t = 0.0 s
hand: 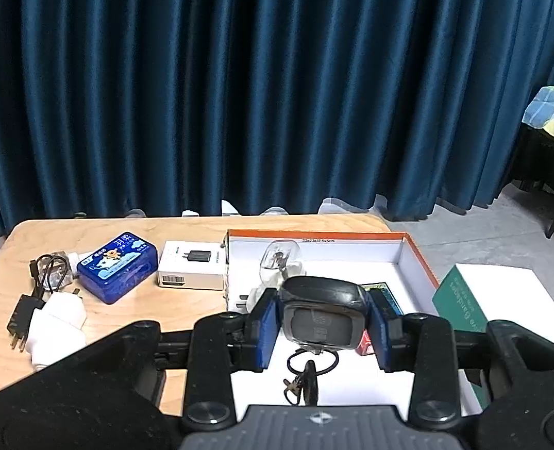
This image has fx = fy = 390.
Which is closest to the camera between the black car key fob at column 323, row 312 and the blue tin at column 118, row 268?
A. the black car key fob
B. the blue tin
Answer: A
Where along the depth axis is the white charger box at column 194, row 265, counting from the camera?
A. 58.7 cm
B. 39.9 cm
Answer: B
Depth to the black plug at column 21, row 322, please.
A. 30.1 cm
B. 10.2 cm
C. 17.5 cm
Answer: A
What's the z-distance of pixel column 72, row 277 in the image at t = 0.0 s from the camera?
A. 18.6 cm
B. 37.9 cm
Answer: B
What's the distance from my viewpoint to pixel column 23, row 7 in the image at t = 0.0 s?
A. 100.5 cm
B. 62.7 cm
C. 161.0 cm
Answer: B
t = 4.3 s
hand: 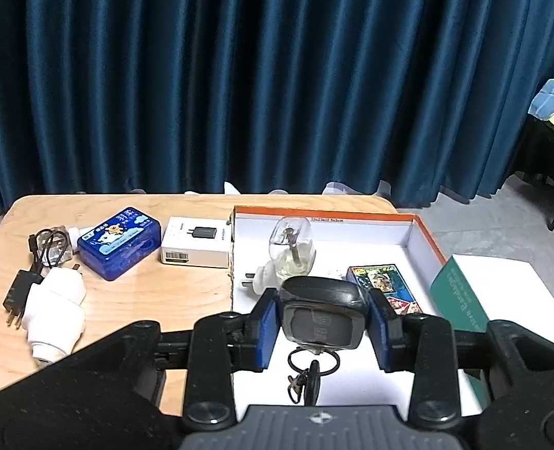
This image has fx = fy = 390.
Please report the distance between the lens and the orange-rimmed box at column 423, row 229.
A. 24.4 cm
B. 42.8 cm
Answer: B
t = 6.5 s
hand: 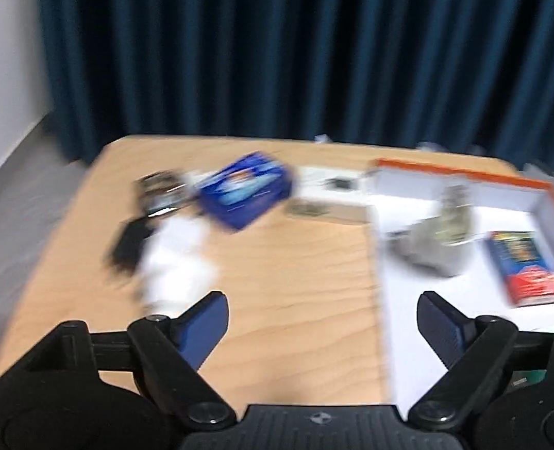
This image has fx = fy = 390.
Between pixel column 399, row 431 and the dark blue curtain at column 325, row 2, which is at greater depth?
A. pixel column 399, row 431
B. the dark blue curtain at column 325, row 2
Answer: B
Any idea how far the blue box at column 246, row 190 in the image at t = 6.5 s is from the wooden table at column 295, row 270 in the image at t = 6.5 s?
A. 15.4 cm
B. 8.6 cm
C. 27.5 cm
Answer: B
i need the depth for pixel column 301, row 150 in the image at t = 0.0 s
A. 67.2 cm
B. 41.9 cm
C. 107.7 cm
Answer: C
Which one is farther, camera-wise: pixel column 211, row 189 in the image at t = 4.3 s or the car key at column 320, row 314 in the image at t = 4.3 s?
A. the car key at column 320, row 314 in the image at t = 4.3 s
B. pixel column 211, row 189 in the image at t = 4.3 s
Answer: B
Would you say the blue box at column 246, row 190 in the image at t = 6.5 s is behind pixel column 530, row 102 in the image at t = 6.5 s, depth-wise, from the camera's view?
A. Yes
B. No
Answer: B
